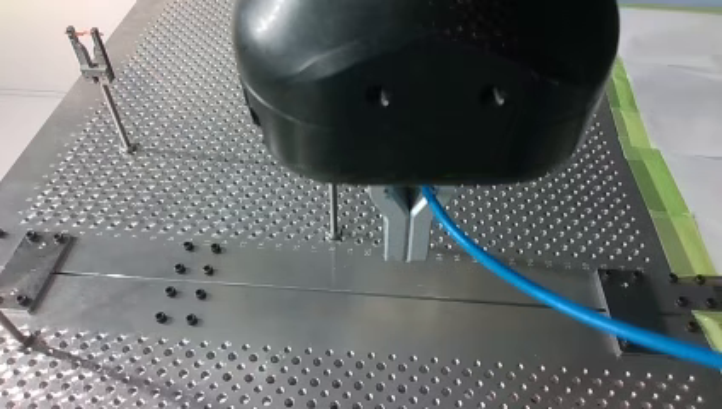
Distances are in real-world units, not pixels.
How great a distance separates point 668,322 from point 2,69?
6.943 feet

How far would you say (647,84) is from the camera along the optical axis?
0.821 m

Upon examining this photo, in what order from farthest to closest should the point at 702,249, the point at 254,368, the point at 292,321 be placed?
the point at 702,249 > the point at 292,321 > the point at 254,368

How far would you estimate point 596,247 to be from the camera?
0.591m

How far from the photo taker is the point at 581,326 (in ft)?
1.713

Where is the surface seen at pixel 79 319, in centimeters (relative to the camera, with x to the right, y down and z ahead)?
(-28.0, 10.1, 51.0)

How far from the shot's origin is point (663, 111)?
30.43 inches

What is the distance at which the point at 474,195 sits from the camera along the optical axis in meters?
0.643

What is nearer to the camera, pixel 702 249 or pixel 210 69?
pixel 702 249

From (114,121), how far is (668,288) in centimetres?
66.8

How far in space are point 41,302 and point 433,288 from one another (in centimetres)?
39.7

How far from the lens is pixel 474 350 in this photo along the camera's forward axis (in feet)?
1.640

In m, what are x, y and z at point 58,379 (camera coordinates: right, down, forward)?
(-0.276, 0.147, 0.468)

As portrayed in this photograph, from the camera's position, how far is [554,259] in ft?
1.898

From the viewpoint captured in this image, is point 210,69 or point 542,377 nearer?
point 542,377

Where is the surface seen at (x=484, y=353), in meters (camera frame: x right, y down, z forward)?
(0.115, 0.132, 0.498)

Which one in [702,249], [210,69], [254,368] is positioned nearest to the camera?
[254,368]

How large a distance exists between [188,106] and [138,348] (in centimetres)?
38.2

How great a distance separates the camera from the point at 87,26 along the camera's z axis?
1.658 meters

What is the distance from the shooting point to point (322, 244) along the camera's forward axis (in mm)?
582

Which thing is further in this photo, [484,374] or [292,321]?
[292,321]

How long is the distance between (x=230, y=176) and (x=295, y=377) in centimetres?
28.6

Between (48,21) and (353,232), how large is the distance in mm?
1589
